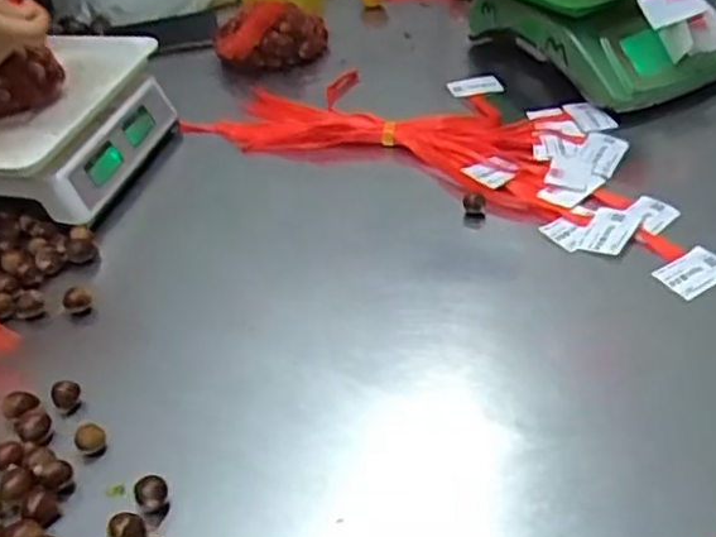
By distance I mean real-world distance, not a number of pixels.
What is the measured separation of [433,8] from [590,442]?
724 mm

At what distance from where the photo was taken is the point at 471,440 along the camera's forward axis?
538 millimetres

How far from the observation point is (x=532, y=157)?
0.796 metres

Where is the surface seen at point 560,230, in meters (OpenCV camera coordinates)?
(0.182, -0.034, 0.710)

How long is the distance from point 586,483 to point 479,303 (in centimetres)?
17.8

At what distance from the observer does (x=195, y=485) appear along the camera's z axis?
528 millimetres

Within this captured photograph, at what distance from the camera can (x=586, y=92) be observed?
872 millimetres

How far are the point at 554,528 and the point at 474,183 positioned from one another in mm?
368

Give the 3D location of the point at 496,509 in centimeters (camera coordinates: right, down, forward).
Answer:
(8.9, 15.4, 49.7)

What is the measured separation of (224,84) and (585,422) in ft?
2.046

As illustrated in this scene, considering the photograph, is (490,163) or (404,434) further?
(490,163)

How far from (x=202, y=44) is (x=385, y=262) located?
0.463 metres

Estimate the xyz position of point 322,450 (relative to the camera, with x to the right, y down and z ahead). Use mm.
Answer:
(-25, 128, 547)

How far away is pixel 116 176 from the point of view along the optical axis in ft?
2.582

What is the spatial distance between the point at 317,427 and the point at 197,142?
1.350ft

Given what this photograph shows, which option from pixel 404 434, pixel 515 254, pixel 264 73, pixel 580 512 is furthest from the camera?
pixel 264 73

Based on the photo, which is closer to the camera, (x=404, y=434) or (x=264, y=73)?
(x=404, y=434)

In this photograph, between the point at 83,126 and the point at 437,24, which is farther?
the point at 437,24

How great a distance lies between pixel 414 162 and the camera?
0.818 m

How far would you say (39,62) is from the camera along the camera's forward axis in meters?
0.753

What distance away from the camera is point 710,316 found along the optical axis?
2.076 feet

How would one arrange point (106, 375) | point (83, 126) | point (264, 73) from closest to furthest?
point (106, 375)
point (83, 126)
point (264, 73)

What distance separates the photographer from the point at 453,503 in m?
0.499
